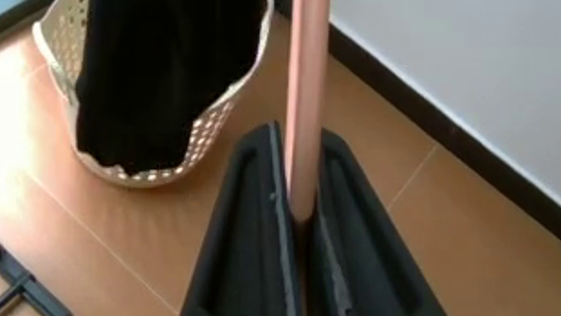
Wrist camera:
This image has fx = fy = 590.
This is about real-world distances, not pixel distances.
the spot at pixel (545, 4) / the spot at pixel (33, 212) distance	1.1 meters
the spot at pixel (15, 284) / the spot at pixel (119, 195) distance	0.3 meters
the spot at pixel (545, 64) / the spot at pixel (534, 264) distance	0.5 meters
